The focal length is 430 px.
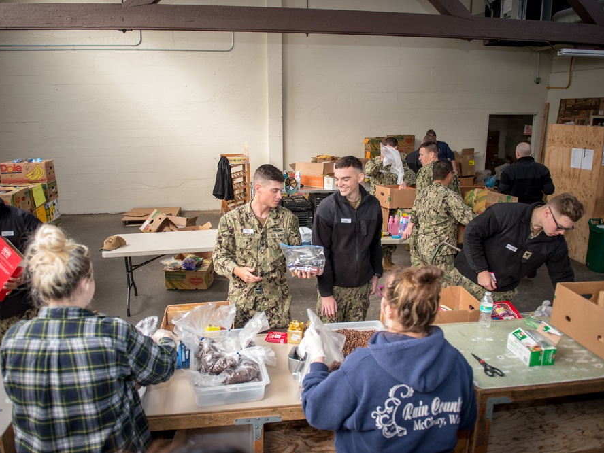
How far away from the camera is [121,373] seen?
1.44m

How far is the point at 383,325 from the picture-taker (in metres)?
2.40

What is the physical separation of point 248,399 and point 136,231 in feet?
19.9

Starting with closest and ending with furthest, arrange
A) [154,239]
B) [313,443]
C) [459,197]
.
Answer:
1. [313,443]
2. [459,197]
3. [154,239]

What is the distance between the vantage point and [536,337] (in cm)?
221

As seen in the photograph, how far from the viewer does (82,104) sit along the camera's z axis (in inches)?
315

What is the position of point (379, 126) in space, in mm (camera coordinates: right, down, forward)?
(1591, -2069, 8932)

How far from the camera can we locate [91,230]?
7.46m

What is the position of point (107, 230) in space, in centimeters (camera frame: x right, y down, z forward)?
(-337, 8, 744)

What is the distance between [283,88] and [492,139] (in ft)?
20.1

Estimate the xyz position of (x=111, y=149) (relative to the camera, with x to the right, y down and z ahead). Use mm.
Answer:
(-3666, -1484, 8264)

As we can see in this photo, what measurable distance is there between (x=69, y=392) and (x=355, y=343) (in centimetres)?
132

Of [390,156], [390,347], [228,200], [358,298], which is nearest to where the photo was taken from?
[390,347]

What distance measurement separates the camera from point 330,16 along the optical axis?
483 cm

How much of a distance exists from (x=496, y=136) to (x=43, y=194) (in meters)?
10.5

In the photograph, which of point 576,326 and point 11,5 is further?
point 11,5

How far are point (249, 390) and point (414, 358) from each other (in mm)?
842

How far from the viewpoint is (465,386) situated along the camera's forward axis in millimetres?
1424

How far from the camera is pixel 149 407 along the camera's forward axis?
182cm

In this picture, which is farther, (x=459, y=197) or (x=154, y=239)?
(x=154, y=239)

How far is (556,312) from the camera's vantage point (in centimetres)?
243

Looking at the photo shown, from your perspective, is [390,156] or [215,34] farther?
[215,34]

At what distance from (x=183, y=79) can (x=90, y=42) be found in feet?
5.64
